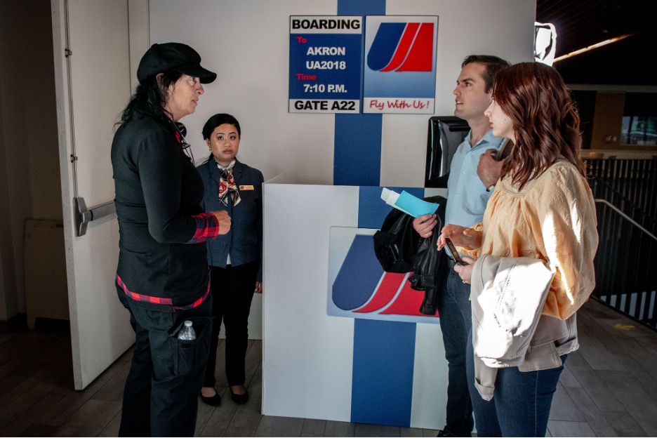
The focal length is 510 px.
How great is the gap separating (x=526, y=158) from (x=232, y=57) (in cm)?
263

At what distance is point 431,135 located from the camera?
10.2 ft

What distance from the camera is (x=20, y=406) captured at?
2678mm

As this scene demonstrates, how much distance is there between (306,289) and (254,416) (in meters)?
0.74

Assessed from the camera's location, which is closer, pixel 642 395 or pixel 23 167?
pixel 642 395

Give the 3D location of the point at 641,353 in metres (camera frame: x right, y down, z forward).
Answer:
(2.26, 0.97, 3.71)

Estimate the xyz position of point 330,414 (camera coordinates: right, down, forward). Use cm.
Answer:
(1, 100, 262)

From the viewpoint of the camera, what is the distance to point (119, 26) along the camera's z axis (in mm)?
3240

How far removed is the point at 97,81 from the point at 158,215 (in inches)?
66.8

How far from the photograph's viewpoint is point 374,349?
2518 millimetres

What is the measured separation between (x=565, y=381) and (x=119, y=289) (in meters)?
2.73

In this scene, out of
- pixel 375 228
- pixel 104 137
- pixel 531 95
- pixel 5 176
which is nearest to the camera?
pixel 531 95

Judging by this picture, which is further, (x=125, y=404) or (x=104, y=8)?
(x=104, y=8)

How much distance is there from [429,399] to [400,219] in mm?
980

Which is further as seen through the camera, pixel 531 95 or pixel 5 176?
pixel 5 176

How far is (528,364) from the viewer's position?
137 cm

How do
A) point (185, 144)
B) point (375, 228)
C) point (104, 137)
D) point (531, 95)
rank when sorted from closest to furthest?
point (531, 95)
point (185, 144)
point (375, 228)
point (104, 137)

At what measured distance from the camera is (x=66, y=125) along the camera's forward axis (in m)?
2.66

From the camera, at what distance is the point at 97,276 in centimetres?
301

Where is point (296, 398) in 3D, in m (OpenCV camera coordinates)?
(-0.16, 0.92, 2.63)

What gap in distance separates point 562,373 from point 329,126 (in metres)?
2.24

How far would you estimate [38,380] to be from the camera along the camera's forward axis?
2.96 metres

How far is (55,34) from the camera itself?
2.59m
